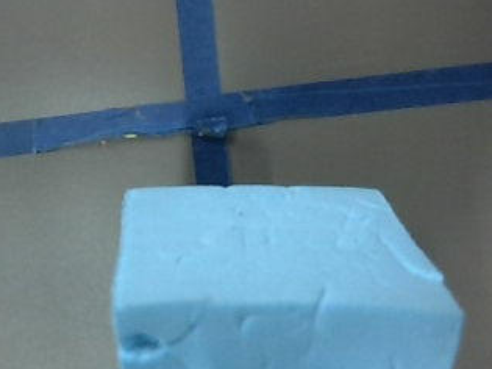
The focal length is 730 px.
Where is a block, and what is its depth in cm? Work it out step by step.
Position in the image: (288, 326)
Edge pixels: (119, 354), (455, 354)
Apparent size = 455 − 119 = 336 px
Real size ≈ 5.6 cm
Depth = focal length × real size ÷ apparent size = 730 × 5.6 ÷ 336 = 12.2 cm
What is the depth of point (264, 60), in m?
0.20
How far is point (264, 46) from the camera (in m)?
0.20
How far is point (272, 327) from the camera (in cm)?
12.0
